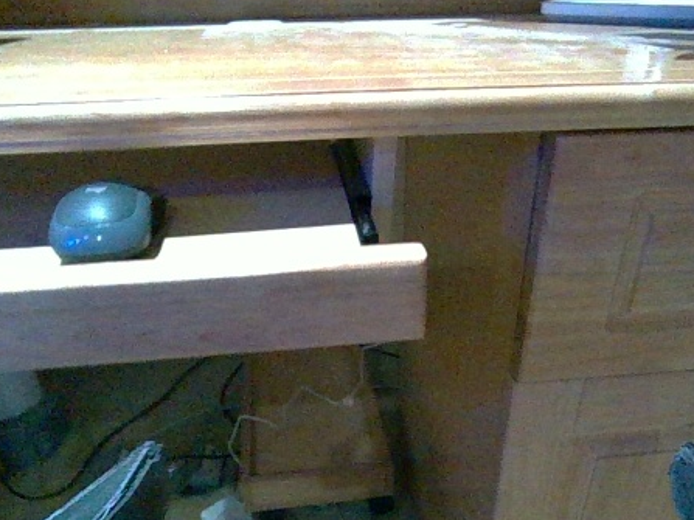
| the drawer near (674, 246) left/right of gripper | right |
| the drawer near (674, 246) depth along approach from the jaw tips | 13in |
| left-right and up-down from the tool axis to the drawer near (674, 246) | right: 8in, then down: 4in |
